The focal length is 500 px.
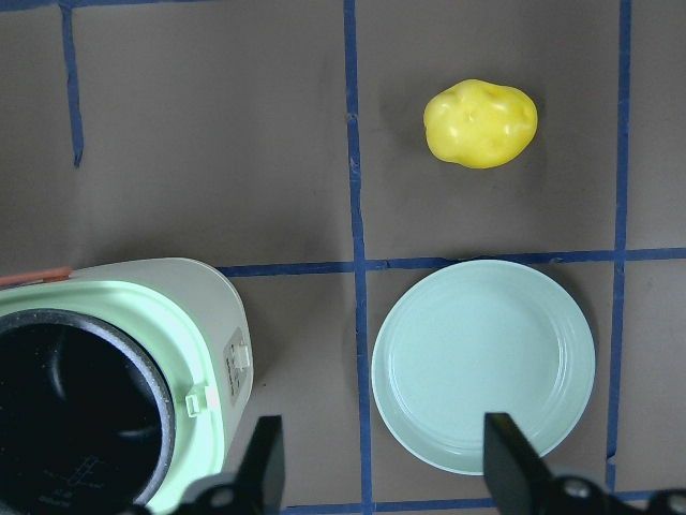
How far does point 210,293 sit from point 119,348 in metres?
0.103

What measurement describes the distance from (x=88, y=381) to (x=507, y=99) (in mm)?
408

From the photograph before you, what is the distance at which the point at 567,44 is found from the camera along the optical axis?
43.0 centimetres

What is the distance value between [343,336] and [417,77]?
24.3cm

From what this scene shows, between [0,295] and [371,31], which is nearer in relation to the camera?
[0,295]

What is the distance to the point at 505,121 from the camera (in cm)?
39.3

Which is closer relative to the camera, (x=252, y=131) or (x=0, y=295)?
(x=0, y=295)

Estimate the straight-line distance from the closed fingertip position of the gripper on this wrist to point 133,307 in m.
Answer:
0.184

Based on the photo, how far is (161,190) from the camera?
447mm

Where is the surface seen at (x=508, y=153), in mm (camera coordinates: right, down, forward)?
(130, -82, 405)

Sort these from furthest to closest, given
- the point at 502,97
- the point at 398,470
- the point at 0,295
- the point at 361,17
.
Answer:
the point at 398,470
the point at 361,17
the point at 502,97
the point at 0,295

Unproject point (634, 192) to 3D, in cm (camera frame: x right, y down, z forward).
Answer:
(25.8, -5.6, 44.7)

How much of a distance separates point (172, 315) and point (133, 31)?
10.99 inches

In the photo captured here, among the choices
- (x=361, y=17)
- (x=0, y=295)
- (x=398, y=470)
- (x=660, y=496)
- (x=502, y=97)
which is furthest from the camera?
(x=398, y=470)

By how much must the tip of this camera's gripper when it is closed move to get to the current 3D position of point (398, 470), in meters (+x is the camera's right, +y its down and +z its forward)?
(0.037, 0.151, 0.324)

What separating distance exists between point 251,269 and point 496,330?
0.233 meters

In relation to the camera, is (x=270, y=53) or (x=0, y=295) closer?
(x=0, y=295)

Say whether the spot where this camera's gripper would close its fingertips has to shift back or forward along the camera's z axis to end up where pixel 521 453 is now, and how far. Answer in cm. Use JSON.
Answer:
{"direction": "back", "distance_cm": 3.7}

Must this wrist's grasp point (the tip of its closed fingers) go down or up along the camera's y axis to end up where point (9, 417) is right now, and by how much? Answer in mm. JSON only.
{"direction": "down", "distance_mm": 53}

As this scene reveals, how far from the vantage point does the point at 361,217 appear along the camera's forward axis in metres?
0.451

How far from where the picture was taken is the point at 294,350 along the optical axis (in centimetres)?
46.7

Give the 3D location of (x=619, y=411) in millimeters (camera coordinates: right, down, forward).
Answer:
(259, 151, 475)

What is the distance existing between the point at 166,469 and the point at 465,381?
0.279 meters

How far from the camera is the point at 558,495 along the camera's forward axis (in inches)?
4.21

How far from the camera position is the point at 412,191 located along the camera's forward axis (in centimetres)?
44.8

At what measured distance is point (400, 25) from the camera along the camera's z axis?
428mm

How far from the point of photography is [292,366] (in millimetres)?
469
